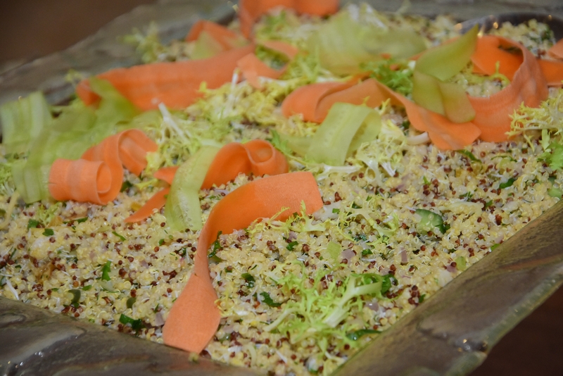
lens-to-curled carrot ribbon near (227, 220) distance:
39 cm
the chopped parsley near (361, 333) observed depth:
34 cm
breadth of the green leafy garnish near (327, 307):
3 cm
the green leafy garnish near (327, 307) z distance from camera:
34 cm
